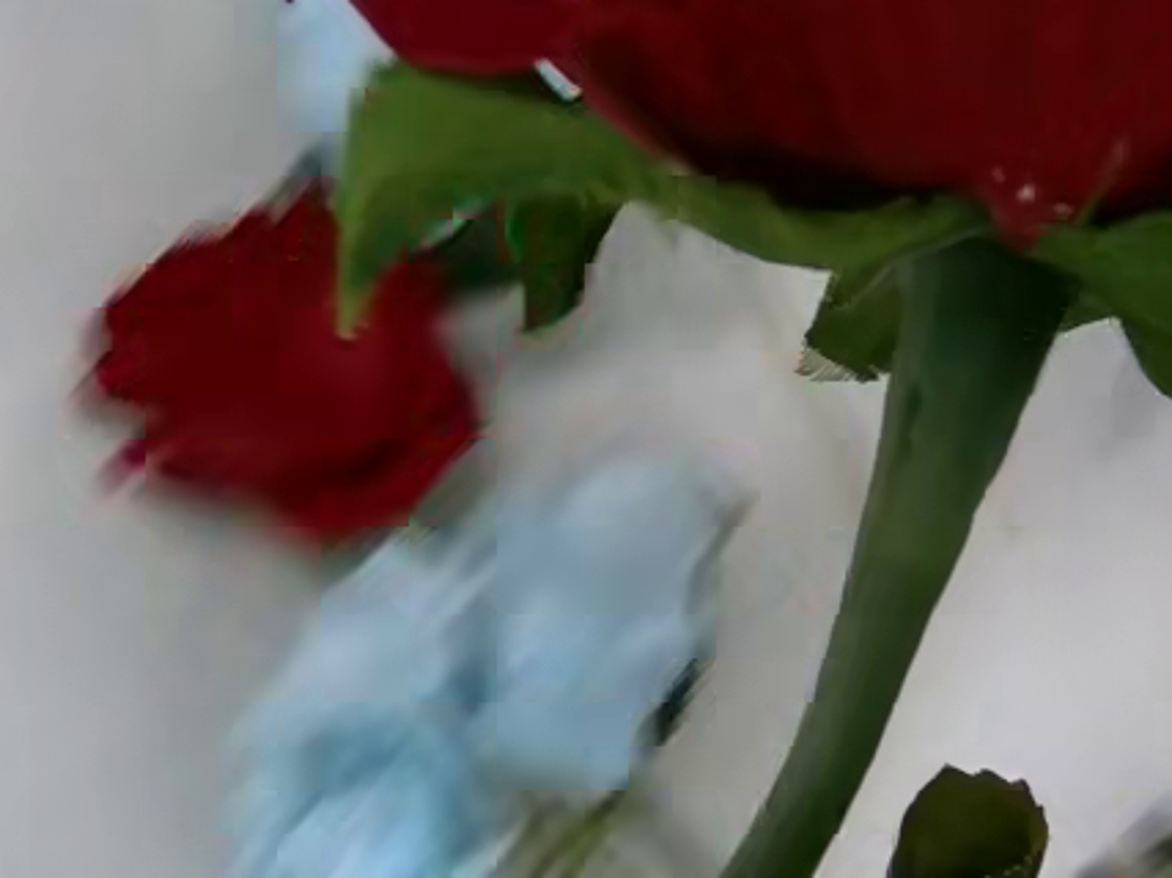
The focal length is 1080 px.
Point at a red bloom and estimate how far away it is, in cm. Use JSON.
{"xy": [242, 358], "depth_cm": 22.6}
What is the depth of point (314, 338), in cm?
22.9
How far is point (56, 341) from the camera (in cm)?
26.0
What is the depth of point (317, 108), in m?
0.261
